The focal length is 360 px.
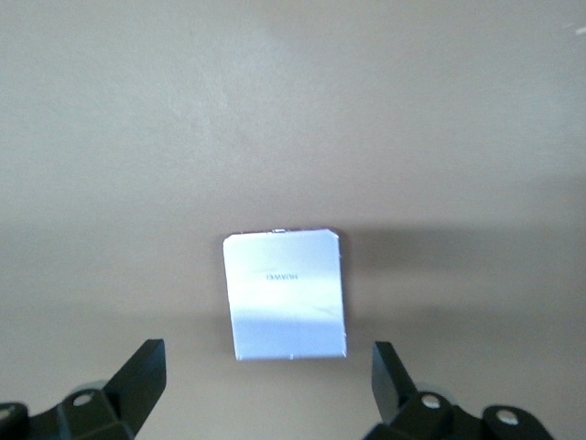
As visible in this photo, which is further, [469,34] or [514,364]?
[514,364]

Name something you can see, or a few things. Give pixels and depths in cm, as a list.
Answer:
- pale-lilac phone (286, 293): 22.9 cm

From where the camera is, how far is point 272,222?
0.788 ft

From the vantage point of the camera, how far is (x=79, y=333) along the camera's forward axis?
25.8 cm

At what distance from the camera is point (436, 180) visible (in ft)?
0.760

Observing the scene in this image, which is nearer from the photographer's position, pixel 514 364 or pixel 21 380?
pixel 514 364

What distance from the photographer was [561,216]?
0.231 metres

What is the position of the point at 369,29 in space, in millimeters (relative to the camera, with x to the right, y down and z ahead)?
(47, -121, 223)

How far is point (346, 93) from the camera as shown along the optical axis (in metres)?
0.228

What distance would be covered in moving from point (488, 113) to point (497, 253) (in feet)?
0.302

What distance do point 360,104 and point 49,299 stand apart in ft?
0.849

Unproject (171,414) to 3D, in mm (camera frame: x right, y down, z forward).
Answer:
(-92, 144, 261)

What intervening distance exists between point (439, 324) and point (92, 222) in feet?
0.826

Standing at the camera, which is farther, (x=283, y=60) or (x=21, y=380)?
(x=21, y=380)

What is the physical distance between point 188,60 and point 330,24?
0.095 m

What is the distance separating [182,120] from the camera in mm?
235

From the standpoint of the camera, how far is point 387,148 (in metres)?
0.231

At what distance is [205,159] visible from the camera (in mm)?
238
